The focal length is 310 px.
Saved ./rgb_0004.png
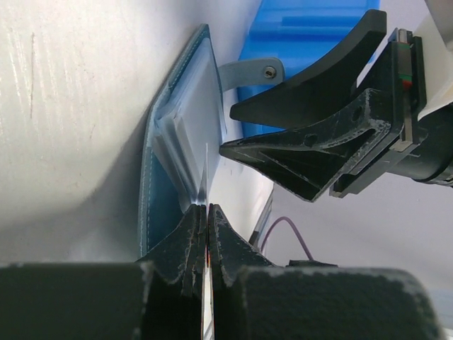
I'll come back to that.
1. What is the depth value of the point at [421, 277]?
about 72.8 centimeters
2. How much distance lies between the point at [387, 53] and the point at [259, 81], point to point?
about 8.6 centimeters
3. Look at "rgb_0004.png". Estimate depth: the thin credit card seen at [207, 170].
about 22.1 centimeters
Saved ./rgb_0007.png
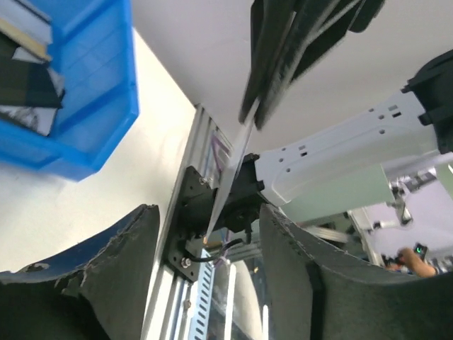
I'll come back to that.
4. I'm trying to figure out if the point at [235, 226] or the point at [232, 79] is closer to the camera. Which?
the point at [235, 226]
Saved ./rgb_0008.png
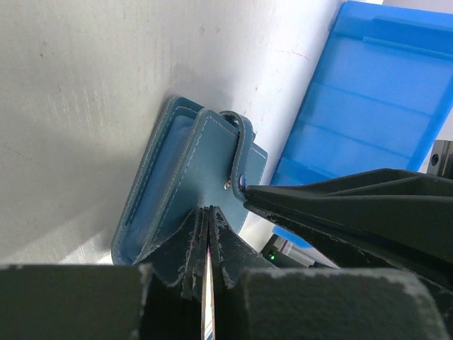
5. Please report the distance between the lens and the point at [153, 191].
about 12.3 centimeters
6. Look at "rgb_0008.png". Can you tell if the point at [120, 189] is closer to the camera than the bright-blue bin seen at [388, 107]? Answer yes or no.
yes
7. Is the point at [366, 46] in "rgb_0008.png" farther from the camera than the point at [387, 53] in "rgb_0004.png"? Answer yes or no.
yes
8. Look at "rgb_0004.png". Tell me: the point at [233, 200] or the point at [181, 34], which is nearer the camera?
the point at [181, 34]
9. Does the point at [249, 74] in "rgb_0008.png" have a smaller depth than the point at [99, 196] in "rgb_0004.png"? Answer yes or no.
no
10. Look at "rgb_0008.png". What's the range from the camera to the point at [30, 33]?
about 6.7 centimeters
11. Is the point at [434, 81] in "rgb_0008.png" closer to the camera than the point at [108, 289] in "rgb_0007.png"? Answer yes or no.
no
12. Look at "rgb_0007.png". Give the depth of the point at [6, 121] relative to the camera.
about 25.9 centimeters
